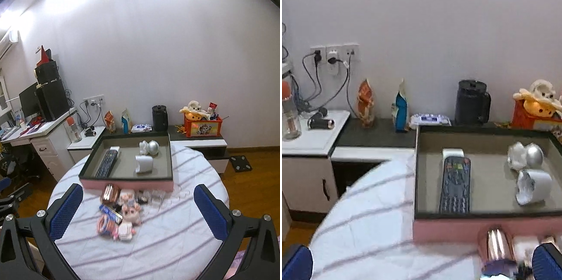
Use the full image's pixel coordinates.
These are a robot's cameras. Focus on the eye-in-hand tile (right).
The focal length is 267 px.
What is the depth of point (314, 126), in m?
1.152
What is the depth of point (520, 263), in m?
0.305
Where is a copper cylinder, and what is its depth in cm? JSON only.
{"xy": [496, 245], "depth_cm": 30.7}
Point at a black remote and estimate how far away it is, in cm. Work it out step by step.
Position in the image: (455, 184)
Edges: (441, 181), (470, 182)
Span in the image = √((470 − 441)² + (182 − 181)²) = 29 px
Actual span ≈ 4.4 cm
Distance = focal length × actual span ÷ span in the image = 267 × 4.4 ÷ 29 = 40.5 cm
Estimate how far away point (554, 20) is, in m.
1.011
